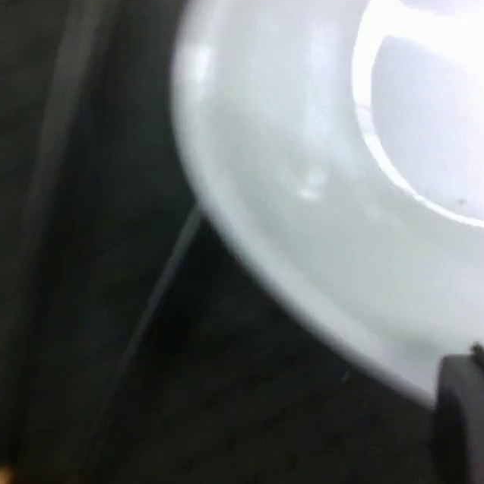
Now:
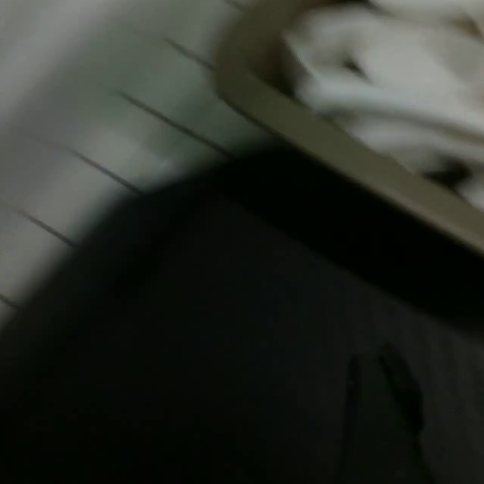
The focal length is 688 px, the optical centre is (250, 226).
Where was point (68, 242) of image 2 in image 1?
out of view
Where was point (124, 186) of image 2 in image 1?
out of view
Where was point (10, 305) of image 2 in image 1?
out of view
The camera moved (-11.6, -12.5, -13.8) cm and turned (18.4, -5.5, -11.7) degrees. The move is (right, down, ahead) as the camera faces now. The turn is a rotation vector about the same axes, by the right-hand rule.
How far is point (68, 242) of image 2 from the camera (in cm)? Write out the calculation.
Match in image 1: out of view, so can't triangulate
Depth ≈ 31.8 cm
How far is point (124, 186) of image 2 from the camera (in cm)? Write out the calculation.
Match in image 1: out of view, so can't triangulate
Depth ≈ 32.2 cm
